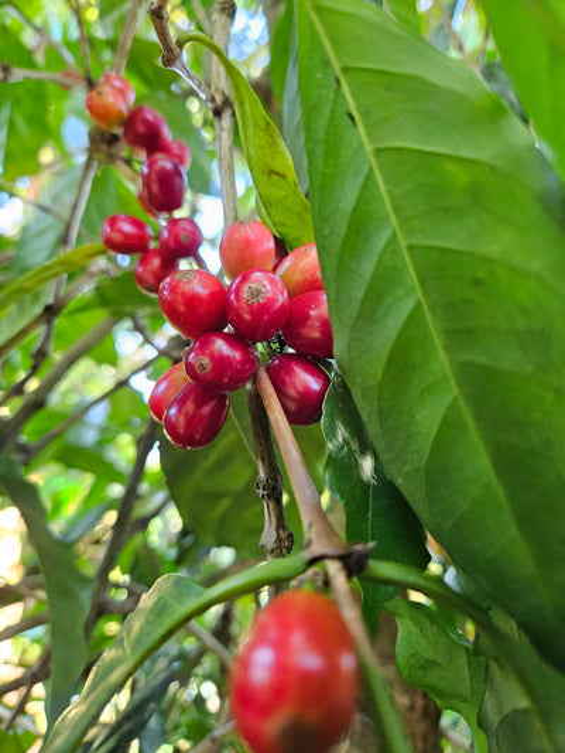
How far does the camera sit from the thin branch in background seen at (122, 523)?
1) 22.7 cm 2) 36.8 cm
=> 2)
How far does the camera sit from the green leaf seen at (367, 496)?
1) 6.9 cm 2) 21.4 cm 3) 12.1 cm 4) 37.6 cm
=> 2)
How far does the camera sit from the cluster of coffee cherries seen at (238, 334)?
1) 43.3 cm 2) 22.7 cm 3) 82.4 cm 4) 157.0 cm
=> 2)
How far does the camera sit from the spot at pixel (531, 486)?
1) 18.3 cm 2) 30.4 cm
=> 1)
How far does the camera sit from the coffee cherry seen at (257, 304)?
1) 47.1 cm 2) 10.2 cm 3) 21.9 cm
=> 3)
How far does the camera sit from the spot at pixel (468, 315)?
1) 48.3 cm 2) 18.7 cm 3) 30.1 cm 4) 77.8 cm
=> 2)
Compare the spot at pixel (307, 348) with the spot at pixel (384, 341): which one is closer to the camera?
1) the spot at pixel (384, 341) 2) the spot at pixel (307, 348)
=> 1)
